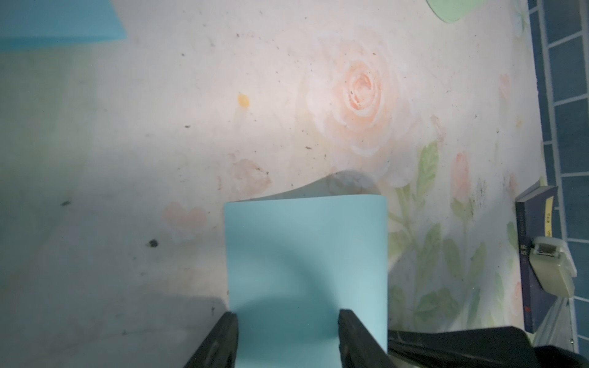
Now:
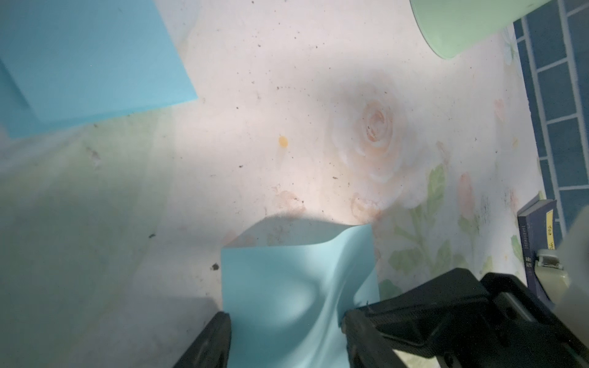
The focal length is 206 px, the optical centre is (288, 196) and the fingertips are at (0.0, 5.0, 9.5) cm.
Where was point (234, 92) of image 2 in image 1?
[179, 34]
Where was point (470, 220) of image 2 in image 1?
[464, 203]
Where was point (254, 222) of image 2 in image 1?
[204, 194]
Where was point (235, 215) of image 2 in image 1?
[180, 184]
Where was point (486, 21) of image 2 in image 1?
out of view
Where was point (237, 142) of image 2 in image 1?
[183, 97]
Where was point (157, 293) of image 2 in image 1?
[79, 271]
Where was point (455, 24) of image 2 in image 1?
out of view
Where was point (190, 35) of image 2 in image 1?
out of view
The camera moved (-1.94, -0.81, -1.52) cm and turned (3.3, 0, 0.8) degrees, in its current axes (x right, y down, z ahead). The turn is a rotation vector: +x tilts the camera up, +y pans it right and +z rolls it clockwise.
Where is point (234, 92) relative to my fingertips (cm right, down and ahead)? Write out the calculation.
Match in image 1: (179, 34)
Lens distortion: small
With the camera's turn undone = (179, 34) rotated by (-3.3, 0, -0.8) degrees = (181, 54)
Parallax in x = 181 - 234 = -53 px
Pixels from centre = 181 - 288 = -107 px
Depth = (focal length × move right - pixels from centre × move ahead) / parallax = (206 × (-1.94) - (-107) × (-1.52)) / (-53) = (-399.64 - 162.64) / (-53) = -562.28 / (-53) = 10.6 cm
Right of the camera ≈ -2.7 cm
Down from the camera ≈ -5.0 cm
Offset = (right, down, depth) - fingertips = (-2.7, -5.0, 10.6) - (0.0, 5.0, 9.5) = (-2.7, -10.0, 1.1) cm
Between the fingers? no
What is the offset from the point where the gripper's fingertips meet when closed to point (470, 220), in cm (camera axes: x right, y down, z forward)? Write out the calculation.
Match in image 1: (464, 203)
Lens distortion: small
With the camera's turn undone = (464, 203) rotated by (-3.3, 0, -0.8) degrees = (465, 212)
Parallax in y = 212 - 220 = -8 px, too small to triangulate
Estimated depth ≈ 23.1 cm
Right of the camera ≈ 20.5 cm
Down from the camera ≈ 2.4 cm
Offset = (right, down, depth) - fingertips = (20.5, 2.4, 23.1) - (0.0, 5.0, 9.5) = (20.5, -2.6, 13.6) cm
Between the fingers? no
